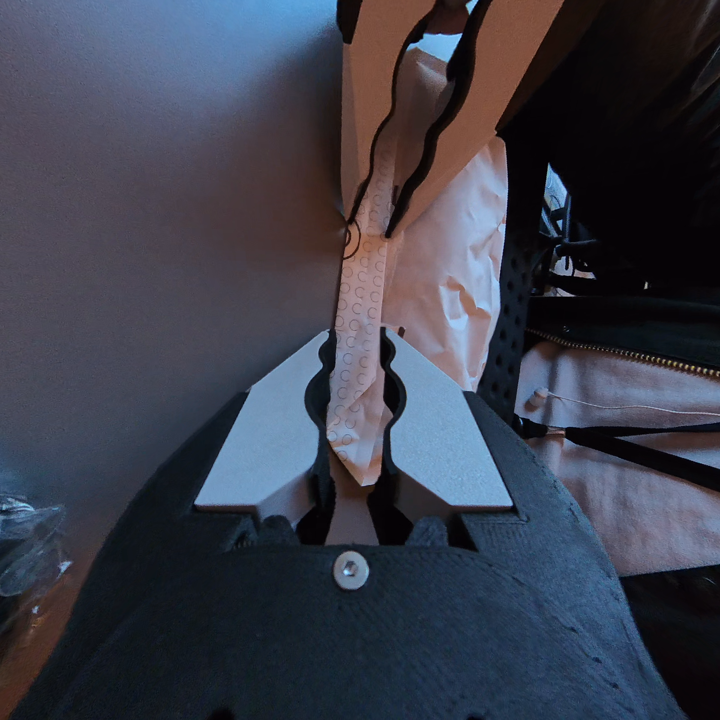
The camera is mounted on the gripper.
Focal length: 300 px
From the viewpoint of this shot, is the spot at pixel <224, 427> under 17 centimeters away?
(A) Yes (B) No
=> (A) Yes
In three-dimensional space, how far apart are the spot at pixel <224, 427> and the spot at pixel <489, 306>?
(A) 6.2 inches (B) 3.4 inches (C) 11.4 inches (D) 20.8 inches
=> (A) 6.2 inches
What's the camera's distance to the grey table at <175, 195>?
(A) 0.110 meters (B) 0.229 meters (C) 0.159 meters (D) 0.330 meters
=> (A) 0.110 meters
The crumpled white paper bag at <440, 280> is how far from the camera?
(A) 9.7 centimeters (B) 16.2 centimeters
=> (B) 16.2 centimeters
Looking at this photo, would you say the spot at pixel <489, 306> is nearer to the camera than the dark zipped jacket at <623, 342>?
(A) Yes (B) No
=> (A) Yes
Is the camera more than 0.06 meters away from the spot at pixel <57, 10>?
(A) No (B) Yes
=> (B) Yes
